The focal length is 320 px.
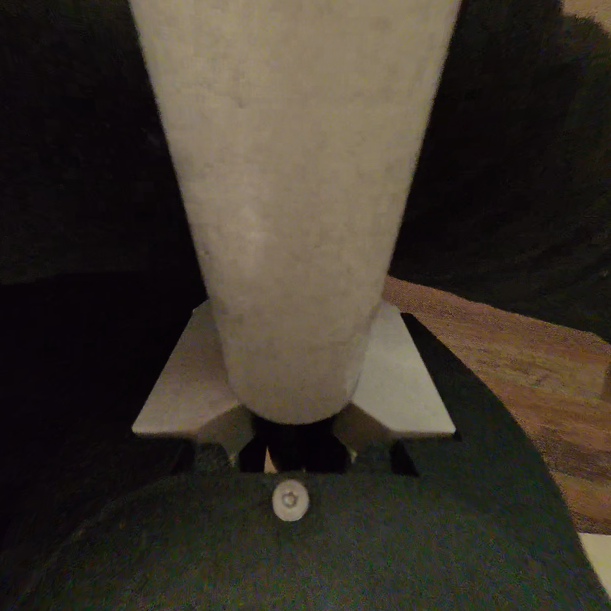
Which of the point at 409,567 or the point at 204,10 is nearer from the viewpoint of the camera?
the point at 204,10

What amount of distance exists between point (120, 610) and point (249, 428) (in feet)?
0.119

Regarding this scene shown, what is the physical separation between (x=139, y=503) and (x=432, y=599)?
0.043 m

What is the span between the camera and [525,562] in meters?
0.048

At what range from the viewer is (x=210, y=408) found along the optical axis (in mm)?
68

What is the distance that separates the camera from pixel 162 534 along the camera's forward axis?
0.157 feet

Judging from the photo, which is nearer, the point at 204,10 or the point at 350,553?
the point at 204,10

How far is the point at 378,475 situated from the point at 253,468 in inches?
6.15

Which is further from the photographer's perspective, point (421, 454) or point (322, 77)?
point (421, 454)

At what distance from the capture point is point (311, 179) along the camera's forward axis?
0.117 ft

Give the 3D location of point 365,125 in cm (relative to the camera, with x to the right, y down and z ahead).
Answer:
(0.6, -2.0, 3.3)

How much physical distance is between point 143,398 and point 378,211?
6.2 cm

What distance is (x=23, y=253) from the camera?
74 mm

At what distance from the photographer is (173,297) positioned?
0.547 feet

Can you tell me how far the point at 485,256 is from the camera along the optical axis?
0.119 meters

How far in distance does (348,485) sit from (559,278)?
5.78 inches

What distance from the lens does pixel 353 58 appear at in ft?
0.092

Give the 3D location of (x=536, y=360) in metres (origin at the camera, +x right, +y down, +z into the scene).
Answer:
(0.860, 0.193, 1.236)

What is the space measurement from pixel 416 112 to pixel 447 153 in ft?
0.196

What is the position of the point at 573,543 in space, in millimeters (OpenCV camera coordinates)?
(41, 36, 53)

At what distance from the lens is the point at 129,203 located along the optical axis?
2.72 inches
